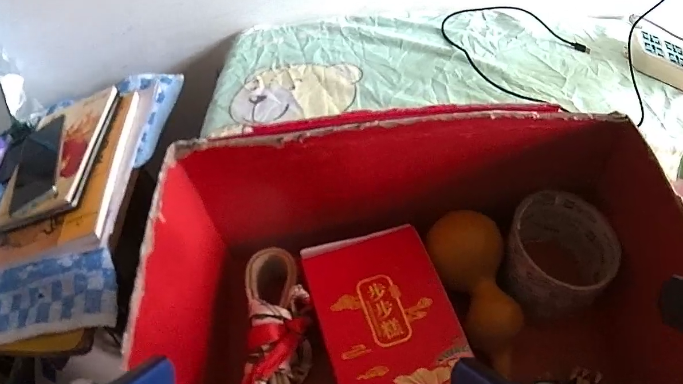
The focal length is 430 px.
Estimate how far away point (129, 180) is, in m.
0.45
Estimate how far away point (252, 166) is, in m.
0.25
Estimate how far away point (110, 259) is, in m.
0.39
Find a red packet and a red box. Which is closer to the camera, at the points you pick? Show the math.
Red packet: at (393, 334), depth: about 24.6 cm
Red box: at (228, 200), depth: about 28.0 cm
Depths: 24.6 < 28.0
Closer: red packet
